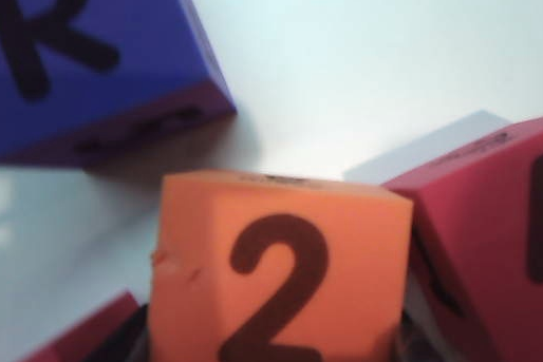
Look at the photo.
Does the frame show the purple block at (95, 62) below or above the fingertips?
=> above
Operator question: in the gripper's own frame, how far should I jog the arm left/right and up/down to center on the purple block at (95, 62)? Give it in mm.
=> 37 millimeters to the left and 44 millimeters up
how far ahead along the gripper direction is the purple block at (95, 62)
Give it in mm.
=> 28 millimeters
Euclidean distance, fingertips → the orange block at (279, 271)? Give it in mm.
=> 12 millimeters
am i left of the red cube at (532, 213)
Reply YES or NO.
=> YES
